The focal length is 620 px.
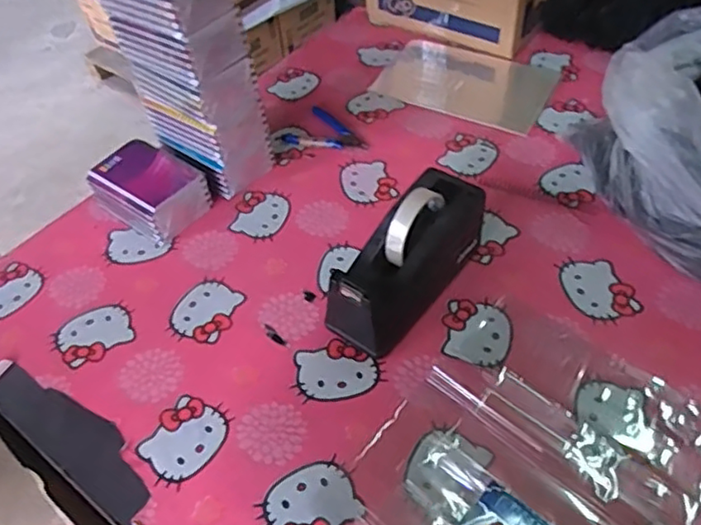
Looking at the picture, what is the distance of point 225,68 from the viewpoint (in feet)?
2.42

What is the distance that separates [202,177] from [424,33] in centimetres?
52.9

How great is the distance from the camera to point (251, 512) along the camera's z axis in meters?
0.56

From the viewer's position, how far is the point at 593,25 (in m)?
1.00

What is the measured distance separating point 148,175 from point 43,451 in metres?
0.35

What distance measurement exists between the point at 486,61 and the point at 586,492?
2.423 ft

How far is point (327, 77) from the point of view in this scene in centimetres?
103.2

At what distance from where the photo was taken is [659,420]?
0.58m

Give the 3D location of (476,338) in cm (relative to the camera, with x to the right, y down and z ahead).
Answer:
(13.4, 8.0, 66.3)

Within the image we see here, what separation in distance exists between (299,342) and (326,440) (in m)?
0.12

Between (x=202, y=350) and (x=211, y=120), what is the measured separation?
280 mm

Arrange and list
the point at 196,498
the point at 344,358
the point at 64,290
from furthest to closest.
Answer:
the point at 64,290
the point at 344,358
the point at 196,498

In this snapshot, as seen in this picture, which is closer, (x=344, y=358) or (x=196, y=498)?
(x=196, y=498)

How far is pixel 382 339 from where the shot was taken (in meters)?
0.64

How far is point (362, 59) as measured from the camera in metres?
1.06

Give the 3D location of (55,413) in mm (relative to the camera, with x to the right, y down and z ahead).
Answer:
(-302, 155, 640)

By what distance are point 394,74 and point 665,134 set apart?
0.58 meters

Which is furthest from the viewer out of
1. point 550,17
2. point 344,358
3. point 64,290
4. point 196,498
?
point 550,17

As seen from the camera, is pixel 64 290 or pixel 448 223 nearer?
pixel 448 223

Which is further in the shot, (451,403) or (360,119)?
(360,119)

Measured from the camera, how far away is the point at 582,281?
27.81 inches

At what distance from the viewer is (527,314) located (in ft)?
2.22

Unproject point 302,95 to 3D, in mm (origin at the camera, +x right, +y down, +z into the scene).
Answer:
(-77, -268, 999)
